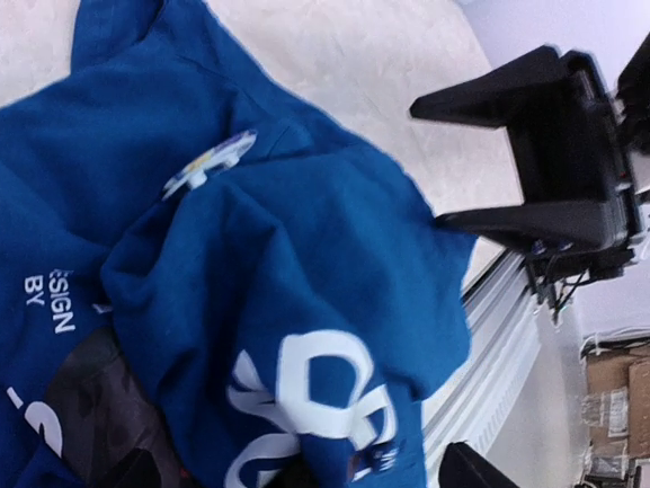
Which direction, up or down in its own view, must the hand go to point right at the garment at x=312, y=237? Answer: up
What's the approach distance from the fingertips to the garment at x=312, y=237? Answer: roughly 65 millimeters
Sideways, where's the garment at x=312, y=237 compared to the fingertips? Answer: right by 7 millimeters
